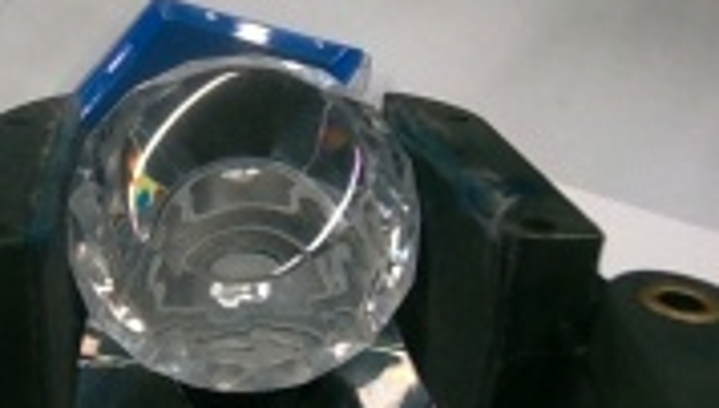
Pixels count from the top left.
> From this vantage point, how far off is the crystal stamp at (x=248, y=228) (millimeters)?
97 millimeters
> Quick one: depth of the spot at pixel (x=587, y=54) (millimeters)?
333 millimeters
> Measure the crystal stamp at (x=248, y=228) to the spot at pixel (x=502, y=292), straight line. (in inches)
1.1 inches
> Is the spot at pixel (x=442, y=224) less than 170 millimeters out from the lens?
yes
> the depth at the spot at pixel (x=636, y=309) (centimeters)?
8.2 centimeters
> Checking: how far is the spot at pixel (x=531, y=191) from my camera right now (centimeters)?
9.4 centimeters
